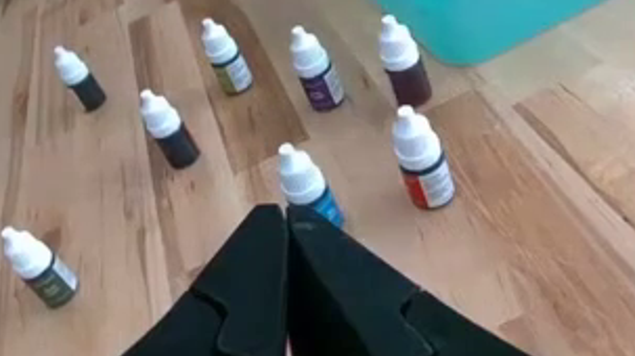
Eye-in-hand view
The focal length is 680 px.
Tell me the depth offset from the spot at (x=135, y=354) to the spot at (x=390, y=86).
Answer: 11.9 inches.
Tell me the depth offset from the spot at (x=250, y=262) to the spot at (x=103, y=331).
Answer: 8.9 inches.
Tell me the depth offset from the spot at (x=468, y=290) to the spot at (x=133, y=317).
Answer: 1.6 inches.
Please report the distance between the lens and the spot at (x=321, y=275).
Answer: 3.2 inches.
